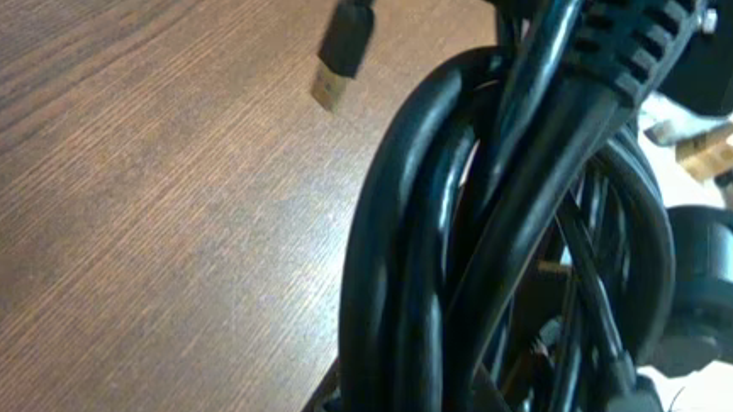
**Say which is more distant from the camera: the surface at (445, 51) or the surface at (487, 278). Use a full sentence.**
When the surface at (445, 51) and the surface at (487, 278) are compared by camera distance, the farther is the surface at (445, 51).

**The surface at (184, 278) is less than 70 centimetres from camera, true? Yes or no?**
yes

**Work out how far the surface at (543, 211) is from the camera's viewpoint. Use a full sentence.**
The scene depth at the surface at (543, 211) is 7.9 centimetres.

